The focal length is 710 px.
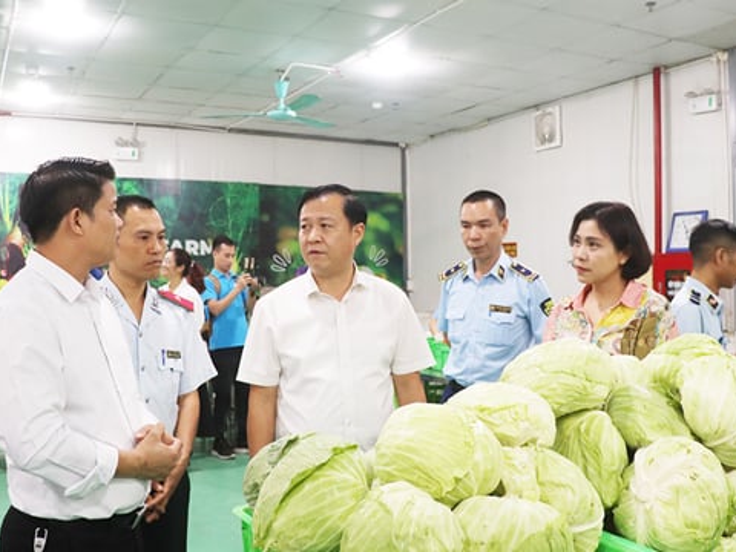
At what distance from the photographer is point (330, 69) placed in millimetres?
6420

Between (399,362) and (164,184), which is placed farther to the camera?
(164,184)

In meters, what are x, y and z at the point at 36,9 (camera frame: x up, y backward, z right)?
(1.81, -4.90, -2.26)

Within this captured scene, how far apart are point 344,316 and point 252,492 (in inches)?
38.6

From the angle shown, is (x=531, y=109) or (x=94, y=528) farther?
(x=531, y=109)

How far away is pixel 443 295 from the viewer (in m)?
4.02

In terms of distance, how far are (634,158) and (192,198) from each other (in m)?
5.20

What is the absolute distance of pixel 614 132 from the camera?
6.89m

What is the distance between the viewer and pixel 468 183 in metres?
9.04

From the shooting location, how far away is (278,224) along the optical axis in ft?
30.7

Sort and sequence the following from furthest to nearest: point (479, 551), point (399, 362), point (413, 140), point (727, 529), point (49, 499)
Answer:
point (413, 140), point (399, 362), point (49, 499), point (727, 529), point (479, 551)

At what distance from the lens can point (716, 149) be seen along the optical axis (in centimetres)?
596

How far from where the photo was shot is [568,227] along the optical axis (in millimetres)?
7493

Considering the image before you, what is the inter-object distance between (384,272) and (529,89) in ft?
12.2

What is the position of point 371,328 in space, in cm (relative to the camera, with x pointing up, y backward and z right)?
(-17, -228, 1)

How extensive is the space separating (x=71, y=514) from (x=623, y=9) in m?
4.74

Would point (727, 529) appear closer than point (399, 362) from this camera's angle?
Yes

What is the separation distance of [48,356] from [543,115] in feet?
22.6

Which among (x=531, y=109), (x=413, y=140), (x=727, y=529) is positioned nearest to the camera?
(x=727, y=529)

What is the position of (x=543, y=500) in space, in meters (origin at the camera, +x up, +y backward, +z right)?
(-0.38, -1.19, 0.30)

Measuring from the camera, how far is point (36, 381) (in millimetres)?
1652

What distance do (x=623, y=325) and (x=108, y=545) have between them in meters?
1.79

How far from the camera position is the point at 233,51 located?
5837mm
